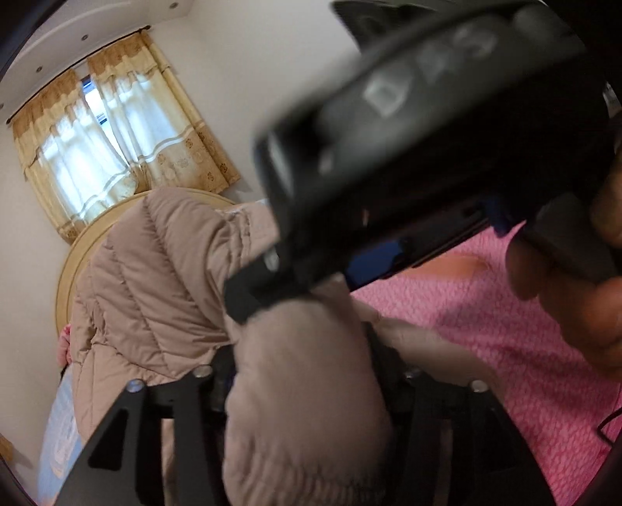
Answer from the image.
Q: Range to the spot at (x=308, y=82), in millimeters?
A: Roughly 1216 mm from the viewpoint.
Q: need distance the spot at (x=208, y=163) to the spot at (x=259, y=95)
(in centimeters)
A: ~69 cm
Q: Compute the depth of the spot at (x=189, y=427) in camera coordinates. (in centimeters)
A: Somewhere near 5 cm.
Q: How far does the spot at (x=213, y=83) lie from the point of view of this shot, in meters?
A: It's roughly 1.53 m from the lens.
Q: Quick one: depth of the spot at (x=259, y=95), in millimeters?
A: 1520 mm from the camera.
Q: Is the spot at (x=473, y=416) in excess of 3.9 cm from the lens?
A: Yes
